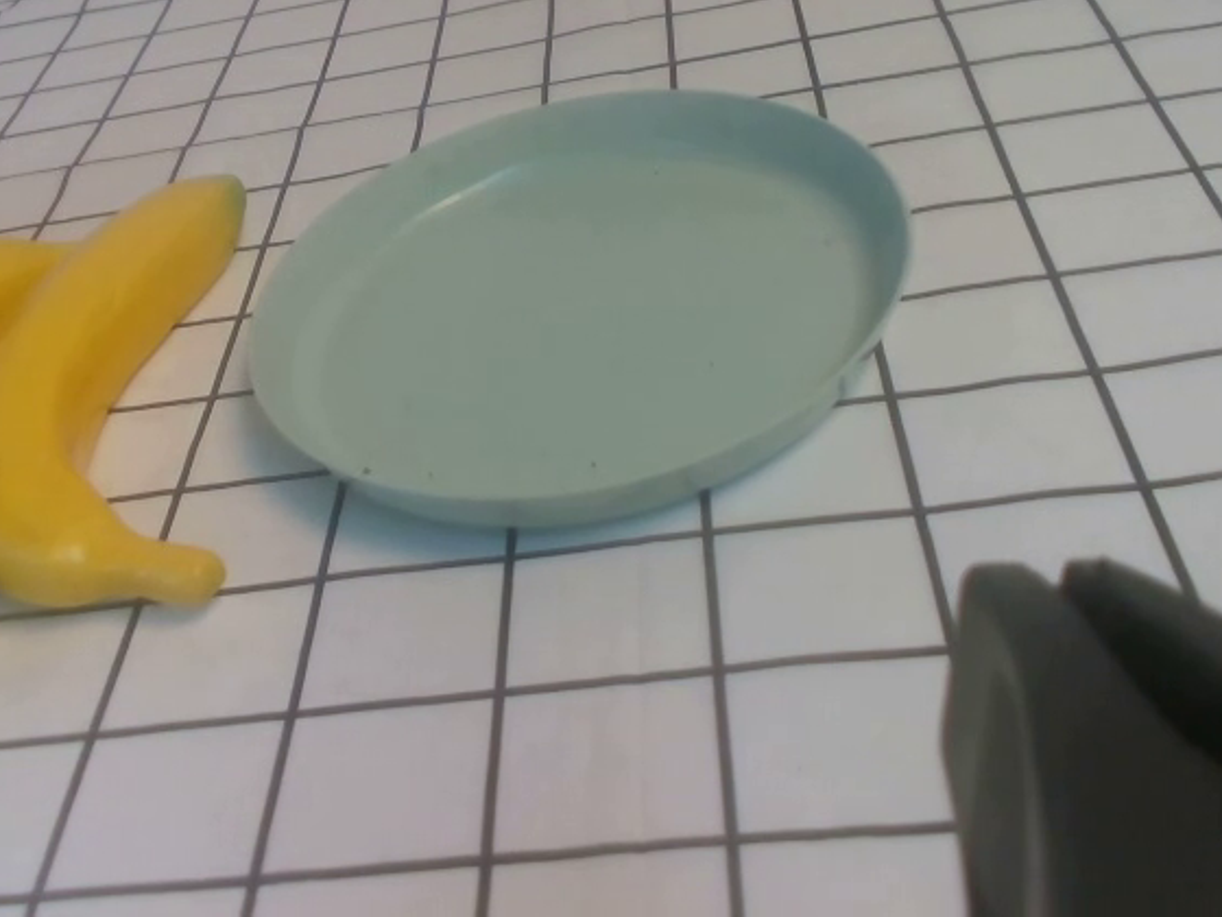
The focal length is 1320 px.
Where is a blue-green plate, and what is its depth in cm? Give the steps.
Location: (596, 304)
Opposite edges: (251, 371), (906, 252)
Apparent size = √((906 − 251)² + (371 − 252)²) = 666 px
Actual size ≈ 19.3 cm
Distance = focal length × actual size ÷ apparent size = 1320 × 19.3 ÷ 666 = 38.3 cm
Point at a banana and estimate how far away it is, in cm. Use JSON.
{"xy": [36, 394], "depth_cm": 37.5}
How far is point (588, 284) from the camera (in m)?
0.41
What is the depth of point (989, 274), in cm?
38.4
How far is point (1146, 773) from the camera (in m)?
0.07
